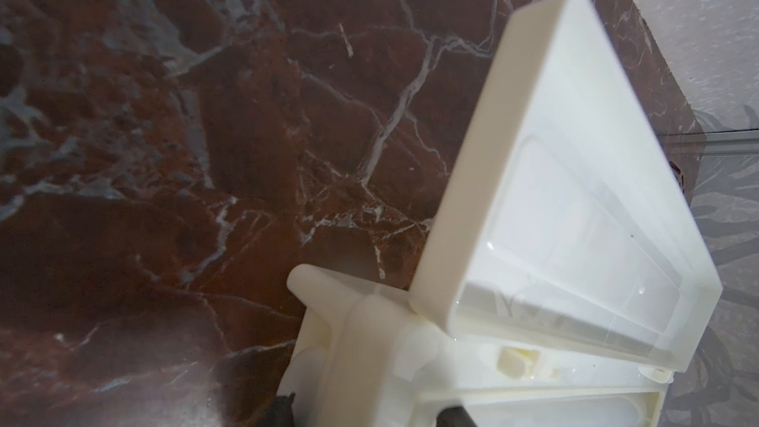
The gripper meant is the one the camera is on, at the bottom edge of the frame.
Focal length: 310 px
The lateral shift required before the jaws line up with the cream dispenser box at pixel x=545, y=249 is 7 centimeters right.
Ignoring sideways offset, the cream dispenser box at pixel x=545, y=249 is ahead of the fingertips along the gripper's axis by 4 centimeters.
